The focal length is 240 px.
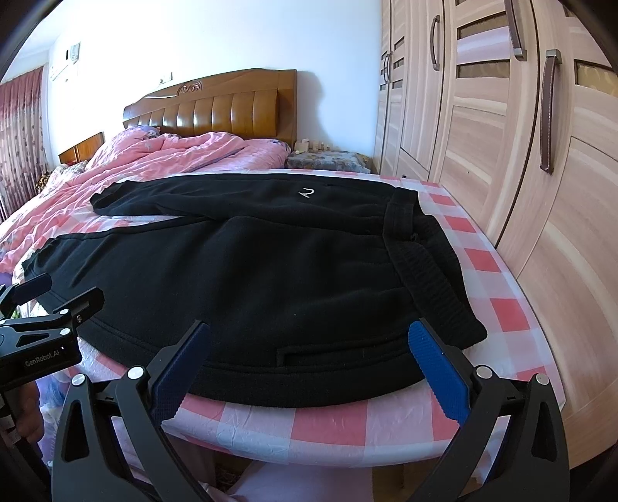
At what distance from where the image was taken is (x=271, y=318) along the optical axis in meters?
0.216

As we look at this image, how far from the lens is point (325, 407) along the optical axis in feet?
0.532

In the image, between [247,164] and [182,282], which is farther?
[247,164]

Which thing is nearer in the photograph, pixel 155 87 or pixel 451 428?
pixel 451 428

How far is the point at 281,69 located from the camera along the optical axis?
1391 mm

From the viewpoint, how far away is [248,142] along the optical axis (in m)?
1.446

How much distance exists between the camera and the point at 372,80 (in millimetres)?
1378

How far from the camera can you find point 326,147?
172.8cm

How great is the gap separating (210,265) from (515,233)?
1.498 ft

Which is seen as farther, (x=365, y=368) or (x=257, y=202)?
(x=257, y=202)

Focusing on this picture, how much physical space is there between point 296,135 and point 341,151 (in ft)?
1.233

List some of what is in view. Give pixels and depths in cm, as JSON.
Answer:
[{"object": "slit pocket", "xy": [316, 354], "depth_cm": 18.6}, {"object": "small white logo", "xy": [306, 191], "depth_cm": 44.8}, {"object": "ribbed elastic waistband", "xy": [425, 274], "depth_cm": 23.8}]

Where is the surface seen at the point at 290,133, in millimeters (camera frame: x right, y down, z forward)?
(-153, -921, 1619)

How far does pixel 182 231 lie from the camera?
0.340 m

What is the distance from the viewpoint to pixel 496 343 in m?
0.191

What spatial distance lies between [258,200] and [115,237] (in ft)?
0.936

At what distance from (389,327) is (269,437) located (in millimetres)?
140

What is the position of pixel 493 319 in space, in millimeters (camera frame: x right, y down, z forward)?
(218, 76, 218)
